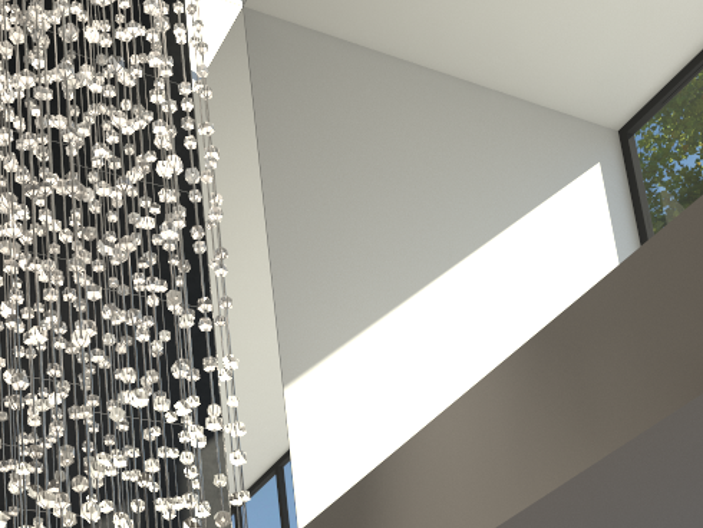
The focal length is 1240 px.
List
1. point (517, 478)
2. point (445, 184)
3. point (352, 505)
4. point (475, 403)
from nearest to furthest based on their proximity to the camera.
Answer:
1. point (517, 478)
2. point (475, 403)
3. point (352, 505)
4. point (445, 184)

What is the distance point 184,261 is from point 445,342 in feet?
7.93

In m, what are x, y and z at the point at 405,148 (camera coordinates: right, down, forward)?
(0.26, -0.53, 6.52)

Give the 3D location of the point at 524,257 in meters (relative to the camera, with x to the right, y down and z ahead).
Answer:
(0.87, -0.02, 6.56)

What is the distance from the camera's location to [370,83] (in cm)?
663

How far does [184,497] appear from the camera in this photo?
313 centimetres

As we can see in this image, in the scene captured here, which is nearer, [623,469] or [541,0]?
[623,469]

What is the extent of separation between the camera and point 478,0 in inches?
260

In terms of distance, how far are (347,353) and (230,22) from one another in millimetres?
1692

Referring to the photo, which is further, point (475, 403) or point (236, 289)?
point (236, 289)

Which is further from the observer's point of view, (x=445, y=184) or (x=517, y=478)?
(x=445, y=184)

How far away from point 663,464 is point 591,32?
145 inches

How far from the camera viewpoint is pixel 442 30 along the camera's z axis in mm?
6724

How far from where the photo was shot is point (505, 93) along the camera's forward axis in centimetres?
714

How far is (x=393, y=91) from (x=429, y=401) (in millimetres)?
1706

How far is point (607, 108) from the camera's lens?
7.34 meters

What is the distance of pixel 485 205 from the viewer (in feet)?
21.7

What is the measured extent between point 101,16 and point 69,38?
2.45 meters

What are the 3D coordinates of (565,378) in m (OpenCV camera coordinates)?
(0.63, 0.32, 3.71)

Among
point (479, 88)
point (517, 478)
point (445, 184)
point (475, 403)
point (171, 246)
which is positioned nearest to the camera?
point (171, 246)

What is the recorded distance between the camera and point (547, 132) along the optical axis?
7165 millimetres

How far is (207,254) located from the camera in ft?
18.2

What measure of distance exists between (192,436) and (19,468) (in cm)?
74
